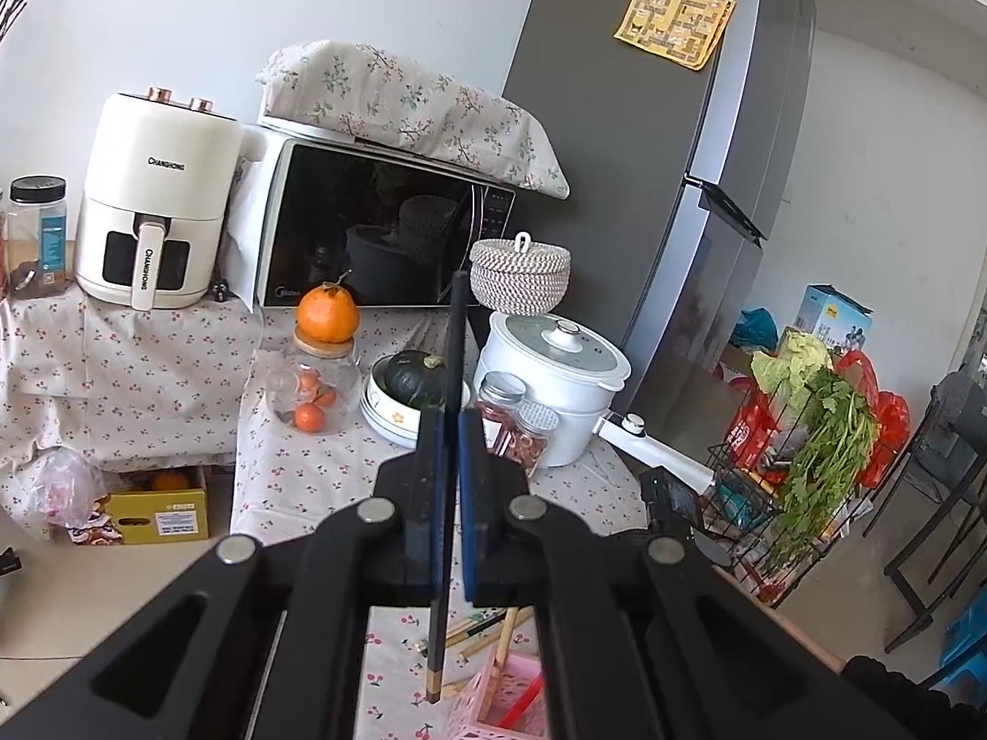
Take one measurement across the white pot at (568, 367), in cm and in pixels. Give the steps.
Physical size ≈ 20.3 cm
Opposite edges: (484, 347), (600, 419)
Size in the image = √((600 - 484)² + (419 - 347)²) = 137 px
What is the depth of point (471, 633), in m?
0.35
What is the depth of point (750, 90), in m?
0.66
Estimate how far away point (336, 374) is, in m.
0.58
